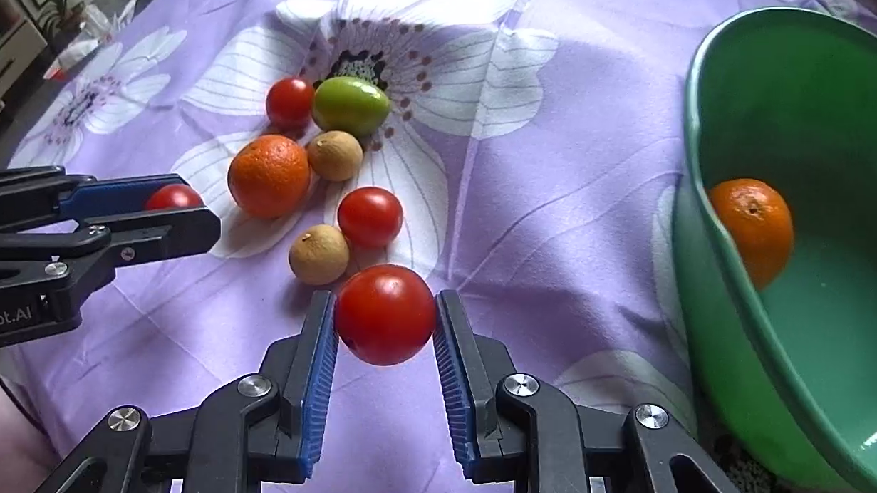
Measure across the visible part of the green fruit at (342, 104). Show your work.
Actual size ≈ 4.1 cm
Edge pixels: (314, 99), (388, 113)
Size in the image = √((388 - 314)² + (113 - 99)²) = 75 px
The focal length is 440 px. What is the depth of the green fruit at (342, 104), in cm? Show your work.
Distance from the camera = focal length × actual size / size in the image = 440 × 4.1 / 75 = 24.1 cm
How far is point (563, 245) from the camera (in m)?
0.142
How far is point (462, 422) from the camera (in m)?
0.074
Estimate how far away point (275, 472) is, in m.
0.065
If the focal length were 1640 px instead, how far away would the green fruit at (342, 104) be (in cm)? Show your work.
Distance from the camera = focal length × actual size / size in the image = 1640 × 4.1 / 75 = 89.7 cm
